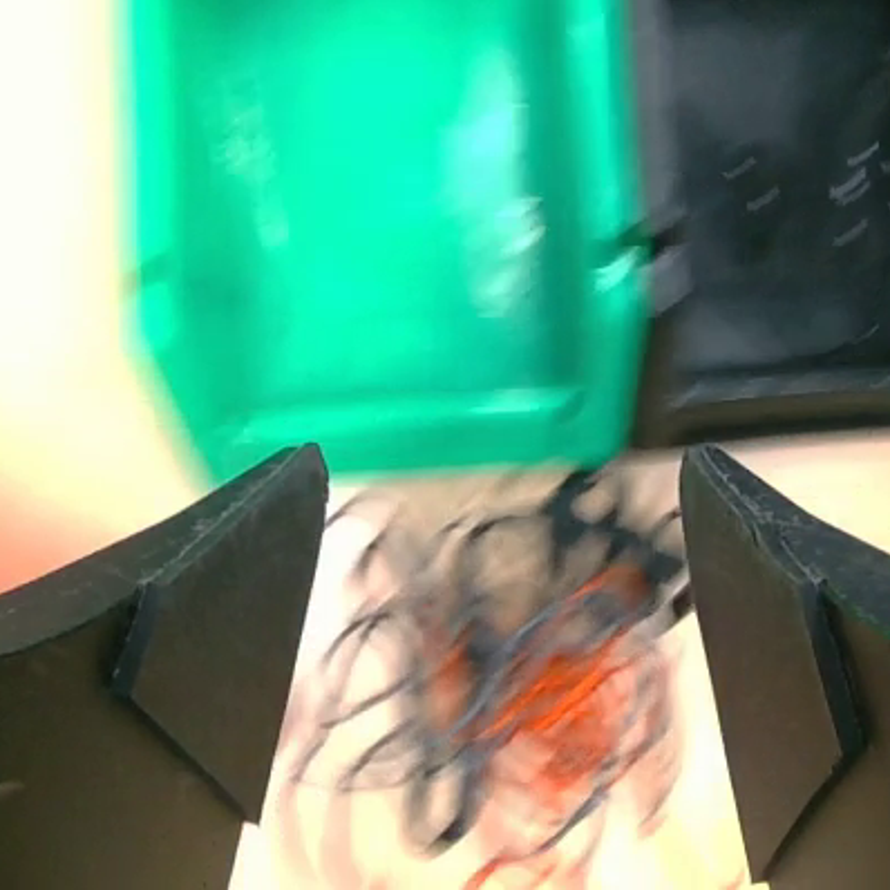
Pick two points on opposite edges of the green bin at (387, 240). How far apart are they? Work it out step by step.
Physical size: about 12.0 cm
Opposite edges: (129, 149), (634, 129)
Size in the image = sqrt((634 - 129)^2 + (149 - 129)^2) = 505 px
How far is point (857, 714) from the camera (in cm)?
7.0
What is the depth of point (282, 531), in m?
0.125
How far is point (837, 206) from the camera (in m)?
0.295
